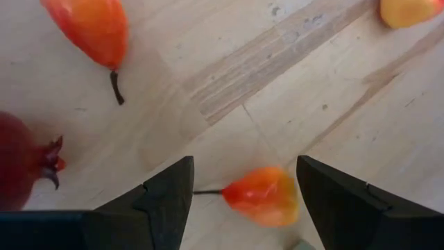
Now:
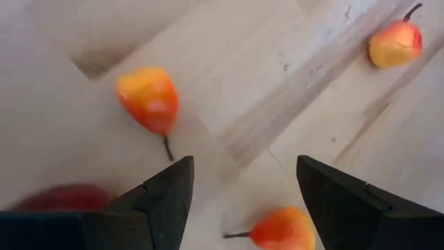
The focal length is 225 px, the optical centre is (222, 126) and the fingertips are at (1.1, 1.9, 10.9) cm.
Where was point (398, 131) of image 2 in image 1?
[404, 108]
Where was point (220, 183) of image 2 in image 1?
[182, 138]
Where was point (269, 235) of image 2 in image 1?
[244, 196]
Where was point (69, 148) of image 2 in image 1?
out of view
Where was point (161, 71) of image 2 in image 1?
out of view
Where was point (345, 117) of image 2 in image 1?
[342, 82]
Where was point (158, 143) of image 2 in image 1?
[104, 77]
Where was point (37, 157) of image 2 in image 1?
out of view
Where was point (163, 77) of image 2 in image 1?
out of view
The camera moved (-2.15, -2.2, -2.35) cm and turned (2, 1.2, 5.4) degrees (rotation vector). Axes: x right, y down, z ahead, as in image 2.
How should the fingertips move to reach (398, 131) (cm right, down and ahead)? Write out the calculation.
Match in image 1: (404, 108)
Lens distortion: small
With the camera's turn undone = (404, 108) rotated by (-2, -1.2, -5.4) degrees = (394, 100)
Disparity in y = 100 − 131 = -31 px
Pixels from centre = 100 − 126 = -26 px
Depth = (focal length × move down − pixels from centre × move ahead) ÷ disparity = (225 × (-2.2) − (-26) × (-2.35)) ÷ (-31) = (-495 − 61.1) ÷ (-31) = -556.1 ÷ (-31) = 17.9 cm
Right of the camera ≈ 14.2 cm
Down from the camera ≈ 0.4 cm
Offset = (right, down, depth) − fingertips = (14.2, 0.4, 17.9) − (1.1, 1.9, 10.9) = (13.1, -1.5, 7.0) cm
Would the fingertips close on that exact spot? no
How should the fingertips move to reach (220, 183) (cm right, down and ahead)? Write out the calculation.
Match in image 1: (182, 138)
Lens distortion: small
With the camera's turn undone = (182, 138) rotated by (-2, -1.2, -5.4) degrees = (179, 150)
Disparity in x = 179 − 220 = -41 px
Pixels from centre = 179 − 222 = -43 px
Depth = (focal length × move right − pixels from centre × move ahead) ÷ disparity = (225 × (-2.15) − (-43) × (-2.35)) ÷ (-41) = (-483.75 − 101.05) ÷ (-41) = -584.8 ÷ (-41) = 14.3 cm
Right of the camera = (x − centre x) × depth ÷ focal length = (220 − 222) × 14.3 ÷ 225 = -0.1 cm
Down from the camera = (y − centre y) × depth ÷ focal length = (183 − 126) × 14.3 ÷ 225 = 3.6 cm
Offset = (right, down, depth) − fingertips = (-0.1, 3.6, 14.3) − (1.1, 1.9, 10.9) = (-1.2, 1.7, 3.4) cm
Would the fingertips close on that exact spot? no
